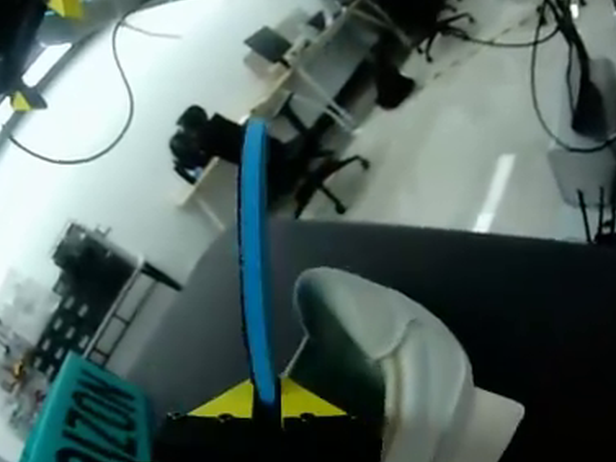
Query: What's the distance from my viewpoint to the spot at pixel column 107, row 56? Answer in cm. Digits only.
Result: 254
Query: Is it the spot at pixel column 227, row 115 or the spot at pixel column 441, row 188 that's farther from the camera?
Result: spot at pixel column 227, row 115
Query: i need the depth for the spot at pixel column 167, row 278
Answer in cm. Digits only.
Result: 278
Query: Compute the depth of the spot at pixel column 180, row 72 in camera coordinates. Answer in cm. Digits only.
Result: 284
